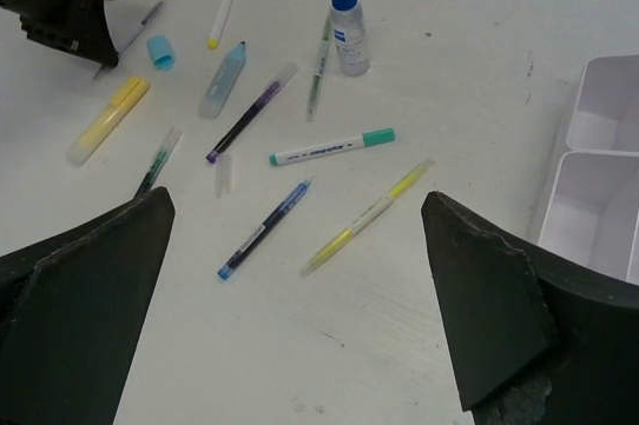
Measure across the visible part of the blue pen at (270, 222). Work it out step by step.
Real size ≈ 12.2 cm
Opposite edges: (220, 277), (311, 177)
Size in pixels = √((311 - 220)² + (277 - 177)²) = 135 px
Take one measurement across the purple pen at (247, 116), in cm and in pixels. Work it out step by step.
Real size ≈ 14.3 cm
Opposite edges: (208, 161), (294, 64)
Size in pixels = √((294 - 208)² + (161 - 64)²) = 130 px
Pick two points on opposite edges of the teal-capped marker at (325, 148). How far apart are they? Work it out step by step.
Real size ≈ 12.3 cm
Opposite edges: (270, 160), (394, 134)
Size in pixels = √((394 - 270)² + (160 - 134)²) = 127 px
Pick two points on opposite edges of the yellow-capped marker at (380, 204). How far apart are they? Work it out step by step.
Real size ≈ 15.6 cm
Opposite edges: (301, 274), (431, 161)
Size in pixels = √((431 - 301)² + (274 - 161)²) = 172 px
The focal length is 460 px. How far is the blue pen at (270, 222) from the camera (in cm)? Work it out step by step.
Depth = focal length · real size / size in pixels = 460 · 12.2 / 135 = 41.6 cm
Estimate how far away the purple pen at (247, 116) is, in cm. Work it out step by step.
Depth = focal length · real size / size in pixels = 460 · 14.3 / 130 = 50.6 cm
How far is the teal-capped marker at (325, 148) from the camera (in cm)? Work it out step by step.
Depth = focal length · real size / size in pixels = 460 · 12.3 / 127 = 44.6 cm
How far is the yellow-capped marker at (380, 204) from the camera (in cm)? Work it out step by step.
Depth = focal length · real size / size in pixels = 460 · 15.6 / 172 = 41.7 cm
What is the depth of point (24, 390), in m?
0.076
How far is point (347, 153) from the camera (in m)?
0.447
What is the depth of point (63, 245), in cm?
9.4
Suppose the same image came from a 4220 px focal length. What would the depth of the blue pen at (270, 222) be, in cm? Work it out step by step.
Depth = focal length · real size / size in pixels = 4220 · 12.2 / 135 = 381.4 cm
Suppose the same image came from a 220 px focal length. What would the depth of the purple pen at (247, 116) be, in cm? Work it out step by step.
Depth = focal length · real size / size in pixels = 220 · 14.3 / 130 = 24.2 cm
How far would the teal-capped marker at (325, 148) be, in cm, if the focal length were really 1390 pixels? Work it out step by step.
Depth = focal length · real size / size in pixels = 1390 · 12.3 / 127 = 134.6 cm
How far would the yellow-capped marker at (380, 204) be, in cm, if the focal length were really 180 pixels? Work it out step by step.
Depth = focal length · real size / size in pixels = 180 · 15.6 / 172 = 16.3 cm
